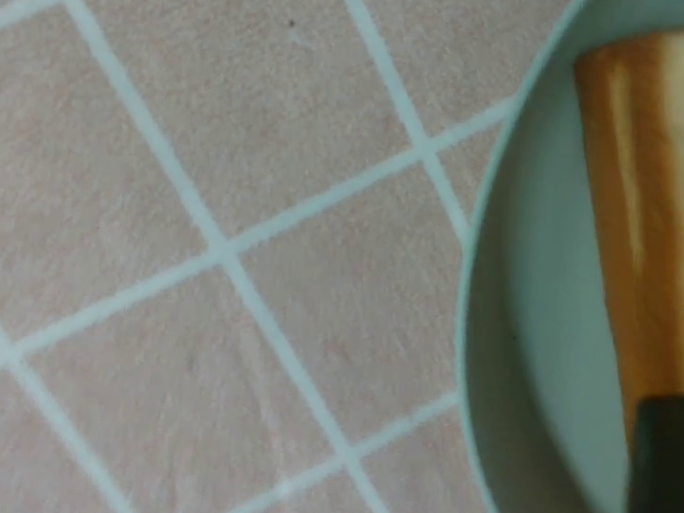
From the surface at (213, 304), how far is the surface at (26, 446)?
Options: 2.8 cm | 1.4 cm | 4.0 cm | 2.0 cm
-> 4.0 cm
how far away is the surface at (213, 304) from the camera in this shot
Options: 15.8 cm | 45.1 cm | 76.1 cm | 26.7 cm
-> 15.8 cm
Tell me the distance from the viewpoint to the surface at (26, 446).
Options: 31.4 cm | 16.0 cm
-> 16.0 cm
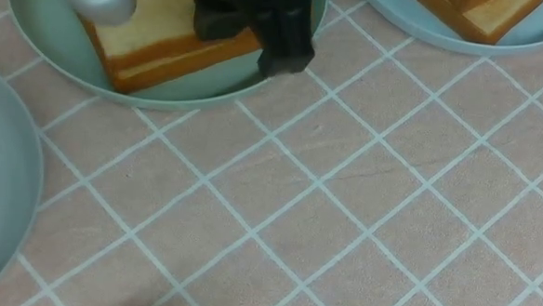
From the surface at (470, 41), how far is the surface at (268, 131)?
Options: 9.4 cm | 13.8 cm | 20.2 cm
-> 13.8 cm
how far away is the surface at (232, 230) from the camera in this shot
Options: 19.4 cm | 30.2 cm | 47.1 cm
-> 47.1 cm
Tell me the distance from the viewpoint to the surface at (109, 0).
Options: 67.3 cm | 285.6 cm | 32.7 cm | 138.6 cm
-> 32.7 cm
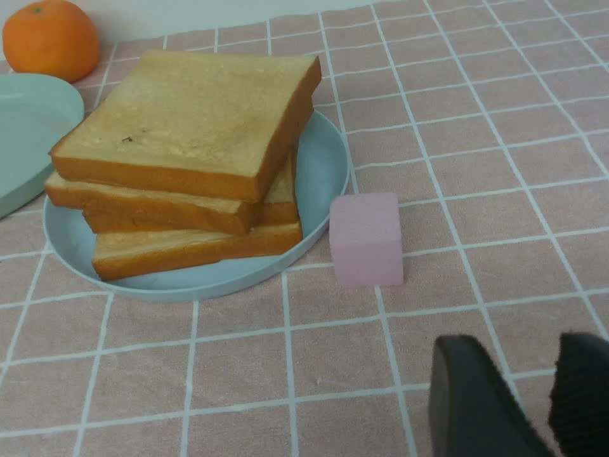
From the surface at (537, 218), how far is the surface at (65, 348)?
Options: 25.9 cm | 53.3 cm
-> 25.9 cm
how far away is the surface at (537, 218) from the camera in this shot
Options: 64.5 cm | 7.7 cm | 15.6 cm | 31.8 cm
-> 31.8 cm
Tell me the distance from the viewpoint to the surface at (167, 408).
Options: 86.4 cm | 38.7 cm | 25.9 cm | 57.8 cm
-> 25.9 cm
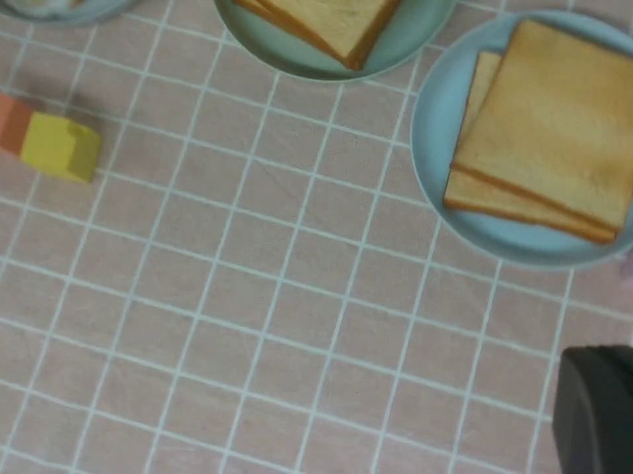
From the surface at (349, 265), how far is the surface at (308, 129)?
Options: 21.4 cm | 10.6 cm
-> 10.6 cm
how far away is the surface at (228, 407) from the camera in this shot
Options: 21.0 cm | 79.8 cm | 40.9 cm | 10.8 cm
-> 40.9 cm
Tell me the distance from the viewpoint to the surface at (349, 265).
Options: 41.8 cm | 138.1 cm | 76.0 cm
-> 41.8 cm
